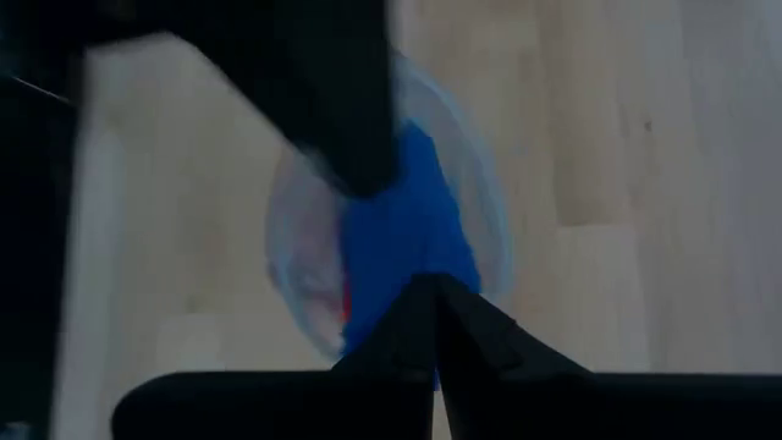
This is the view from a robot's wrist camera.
fingertip move to the blue bandage located at [409, 232] (L/R, U/D, F/B) = left 0.6 cm / up 1.4 cm / forward 0.7 cm
